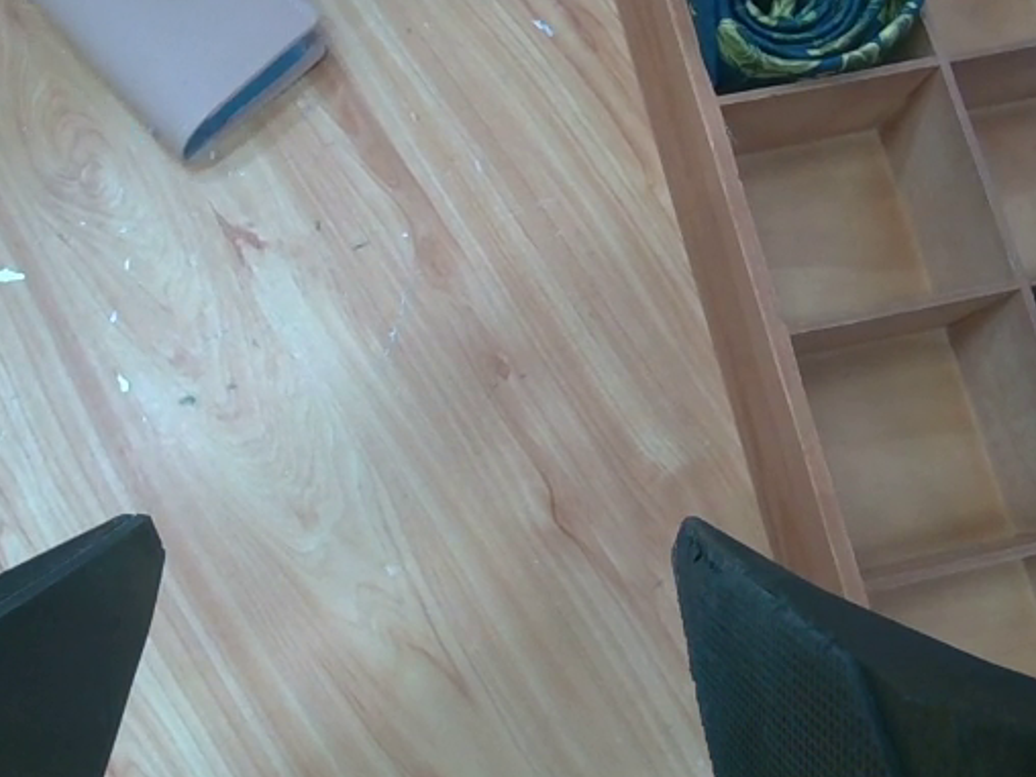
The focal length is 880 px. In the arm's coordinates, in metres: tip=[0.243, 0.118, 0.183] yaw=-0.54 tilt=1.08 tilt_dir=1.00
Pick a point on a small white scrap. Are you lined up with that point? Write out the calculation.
Small white scrap: at (7, 274)
Going straight down, the gripper lands at: (400, 577)
Offset right in the image ≈ -0.151 m
Offset up in the image ≈ 0.114 m
Image right, in the arm's axes = (cos(yaw), sin(yaw)) = (cos(-0.54), sin(-0.54)) = (0.858, -0.514)
Image up, in the arm's axes = (-sin(yaw), cos(yaw)) = (0.514, 0.858)
Move = offset right × image right + offset up × image up = -0.151 × (0.858, -0.514) + 0.114 × (0.514, 0.858) = (-0.071, 0.175) m
Goal = tip + move = (0.243, 0.118) + (-0.071, 0.175) = (0.172, 0.293) m
Length of the move = √((-0.071)² + 0.175²) = 0.189 m
Lined up (within 0.02 m)? 0.189 ≥ 0.02, so no
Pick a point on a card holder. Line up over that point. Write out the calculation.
Card holder: at (180, 11)
Going straight down, the gripper lands at: (400, 577)
Offset right in the image ≈ -0.084 m
Offset up in the image ≈ 0.208 m
Image right, in the arm's axes = (cos(yaw), sin(yaw)) = (cos(-0.54), sin(-0.54)) = (0.858, -0.514)
Image up, in the arm's axes = (-sin(yaw), cos(yaw)) = (0.514, 0.858)
Move = offset right × image right + offset up × image up = -0.084 × (0.858, -0.514) + 0.208 × (0.514, 0.858) = (0.035, 0.222) m
Goal = tip + move = (0.243, 0.118) + (0.035, 0.222) = (0.278, 0.340) m
Length of the move = √(0.035² + 0.222²) = 0.225 m
Lined up before the move (within 0.02 m)? 0.225 ≥ 0.02, so no
